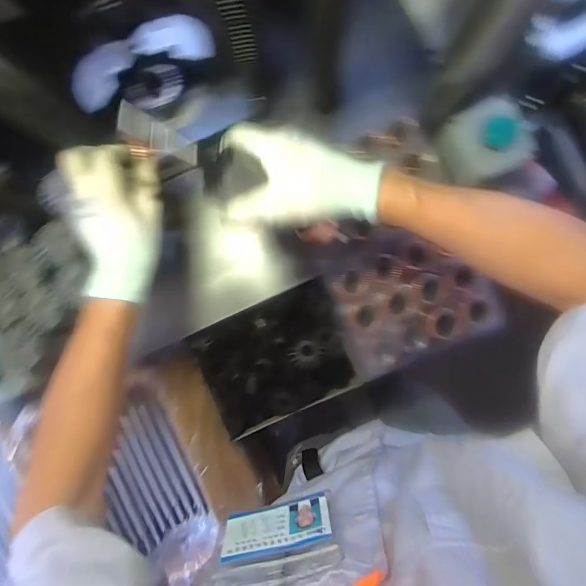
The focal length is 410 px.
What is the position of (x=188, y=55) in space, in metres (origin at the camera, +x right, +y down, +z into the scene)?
(-0.121, -0.273, 0.468)

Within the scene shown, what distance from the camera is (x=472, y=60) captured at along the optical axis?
1.426 ft

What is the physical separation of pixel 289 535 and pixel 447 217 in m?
0.285

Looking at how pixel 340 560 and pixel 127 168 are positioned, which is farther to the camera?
pixel 127 168

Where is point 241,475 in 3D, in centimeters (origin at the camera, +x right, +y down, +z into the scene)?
(-7.7, 27.3, 60.9)

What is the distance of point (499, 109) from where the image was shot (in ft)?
1.577

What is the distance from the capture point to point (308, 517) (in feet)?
1.098

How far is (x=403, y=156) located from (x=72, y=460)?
0.495 metres

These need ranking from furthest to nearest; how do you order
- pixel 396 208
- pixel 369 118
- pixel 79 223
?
pixel 369 118
pixel 79 223
pixel 396 208

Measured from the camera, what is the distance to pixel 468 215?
32.4 centimetres

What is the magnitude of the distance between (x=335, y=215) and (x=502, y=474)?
9.00 inches

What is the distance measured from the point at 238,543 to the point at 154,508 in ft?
1.361

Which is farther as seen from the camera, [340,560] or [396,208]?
[396,208]

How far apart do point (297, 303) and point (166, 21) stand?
38.0cm

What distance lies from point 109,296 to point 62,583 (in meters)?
0.232

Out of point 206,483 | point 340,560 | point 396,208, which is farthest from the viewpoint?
point 206,483

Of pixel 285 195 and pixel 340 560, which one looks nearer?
pixel 340 560

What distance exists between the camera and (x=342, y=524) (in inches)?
13.24

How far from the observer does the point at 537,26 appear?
532mm

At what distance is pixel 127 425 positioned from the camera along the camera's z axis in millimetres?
669

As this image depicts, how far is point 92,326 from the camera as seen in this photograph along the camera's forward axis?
38.9 cm

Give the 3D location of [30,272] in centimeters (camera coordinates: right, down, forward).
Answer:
(-32.0, -2.5, 49.6)

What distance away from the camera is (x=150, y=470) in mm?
675
